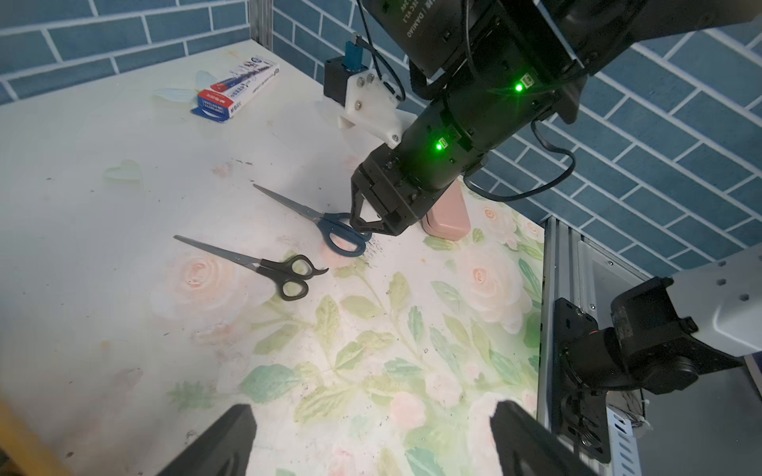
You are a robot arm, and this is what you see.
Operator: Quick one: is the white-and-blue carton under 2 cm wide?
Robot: No
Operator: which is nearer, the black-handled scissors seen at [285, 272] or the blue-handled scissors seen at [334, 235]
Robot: The black-handled scissors
